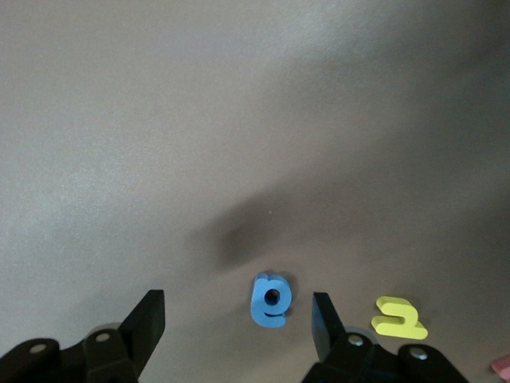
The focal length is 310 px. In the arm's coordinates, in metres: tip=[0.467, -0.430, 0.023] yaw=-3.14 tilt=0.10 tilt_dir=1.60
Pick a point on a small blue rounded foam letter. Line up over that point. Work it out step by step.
Small blue rounded foam letter: at (272, 298)
Going straight down, the gripper lands at: (240, 284)
Offset right in the picture ~ 0.020 m
Offset up in the picture ~ -0.009 m
Picture right, in the arm's axes = (cos(yaw), sin(yaw)) = (cos(-3.14), sin(-3.14)) = (-1.000, -0.002)
Picture up, in the arm's axes = (-sin(yaw), cos(yaw)) = (0.002, -1.000)
Move = offset right * picture right + offset up * picture up = 0.020 * (-1.000, -0.002) + (-0.009) * (0.002, -1.000) = (-0.020, 0.009) m
Target = tip + move = (0.467, -0.430) + (-0.020, 0.009) = (0.447, -0.421) m
Distance to move = sqrt((-0.020)**2 + 0.009**2) = 0.022 m
Lined up to begin with (within 0.02 m)? 0.022 >= 0.02, so no
